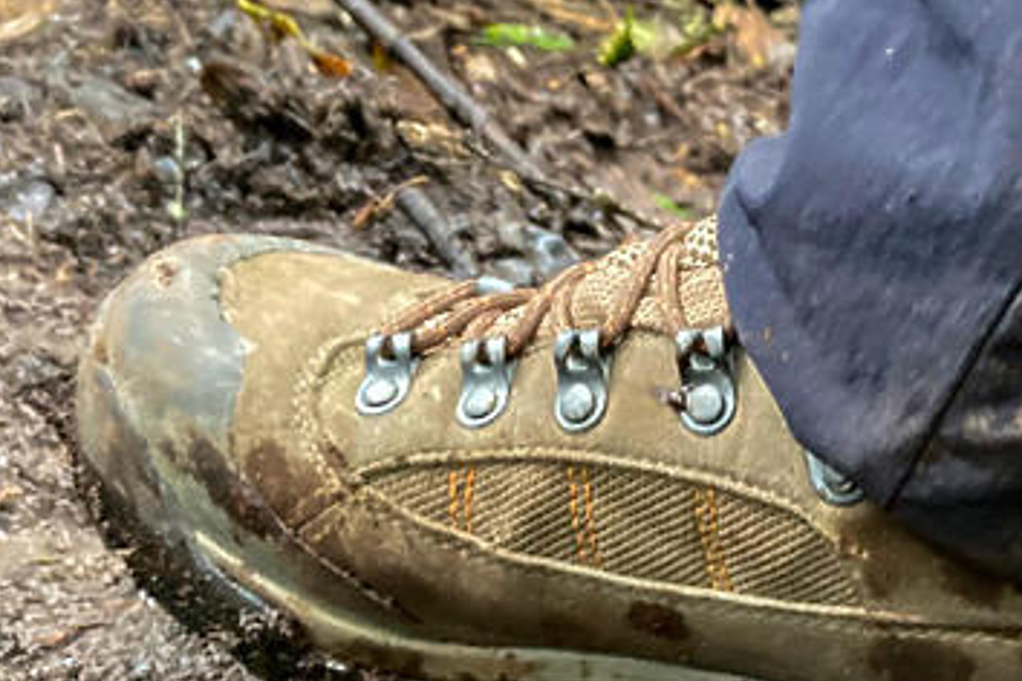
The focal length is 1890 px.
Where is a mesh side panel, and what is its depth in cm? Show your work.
Location: (630, 529)
Edges: (376, 483), (850, 575)
Size in pixels = sqrt((850 - 376)^2 + (575 - 483)^2) = 483 px
True size: about 9.7 cm
Distance = focal length * true size / size in pixels = 1890 * 9.7 / 483 = 38.0 cm
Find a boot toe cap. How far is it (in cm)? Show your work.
Location: (171, 399)
Edges: (166, 546), (180, 243)
Size in pixels = sqrt((180 - 166)^2 + (546 - 243)^2) = 303 px
True size: about 6.6 cm
Distance = focal length * true size / size in pixels = 1890 * 6.6 / 303 = 41.2 cm
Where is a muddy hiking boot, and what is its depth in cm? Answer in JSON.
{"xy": [691, 558], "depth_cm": 37.9}
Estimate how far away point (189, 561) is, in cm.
41.9
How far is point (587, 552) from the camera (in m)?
0.388
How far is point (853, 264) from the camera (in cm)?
33.4
